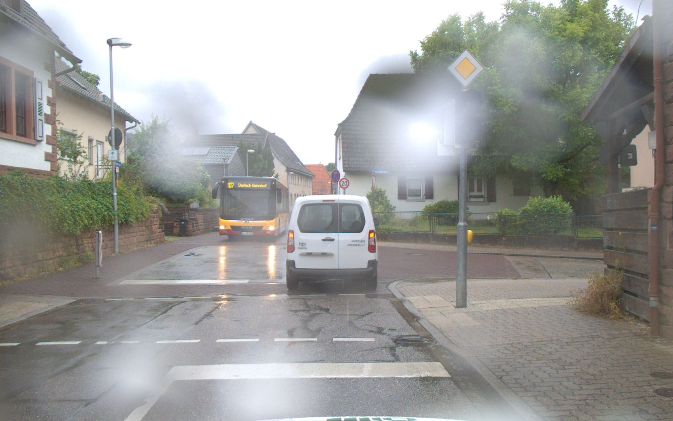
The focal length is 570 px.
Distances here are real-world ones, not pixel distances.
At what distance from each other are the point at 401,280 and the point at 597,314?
543 cm

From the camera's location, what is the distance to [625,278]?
736cm

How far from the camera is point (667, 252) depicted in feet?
19.4

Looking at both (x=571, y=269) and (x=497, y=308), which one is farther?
(x=571, y=269)

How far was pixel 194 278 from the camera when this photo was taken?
41.7 ft

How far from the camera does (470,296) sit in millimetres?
9653

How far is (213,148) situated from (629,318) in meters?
48.6

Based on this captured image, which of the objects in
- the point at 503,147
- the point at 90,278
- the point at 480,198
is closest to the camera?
the point at 90,278

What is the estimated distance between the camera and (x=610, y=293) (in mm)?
7522

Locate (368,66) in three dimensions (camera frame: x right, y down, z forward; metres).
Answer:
(0.42, -2.08, 8.78)

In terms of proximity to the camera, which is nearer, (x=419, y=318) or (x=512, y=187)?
(x=419, y=318)

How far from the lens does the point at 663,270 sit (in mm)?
5890

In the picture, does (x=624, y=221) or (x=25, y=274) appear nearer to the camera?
(x=624, y=221)

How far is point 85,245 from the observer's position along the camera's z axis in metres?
14.9

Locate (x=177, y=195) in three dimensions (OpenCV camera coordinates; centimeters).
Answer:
(-1001, -66, 3443)

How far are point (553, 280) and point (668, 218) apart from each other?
23.7 ft

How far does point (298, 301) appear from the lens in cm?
973

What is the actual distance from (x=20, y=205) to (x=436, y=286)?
29.1 feet

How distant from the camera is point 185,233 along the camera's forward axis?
95.0 ft

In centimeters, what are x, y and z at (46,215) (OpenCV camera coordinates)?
(-682, 19, 1305)

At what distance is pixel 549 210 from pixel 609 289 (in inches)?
587

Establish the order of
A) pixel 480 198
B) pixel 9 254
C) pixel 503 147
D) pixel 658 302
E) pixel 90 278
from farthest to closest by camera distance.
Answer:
pixel 480 198
pixel 503 147
pixel 90 278
pixel 9 254
pixel 658 302

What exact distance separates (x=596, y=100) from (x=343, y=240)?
4.76 m
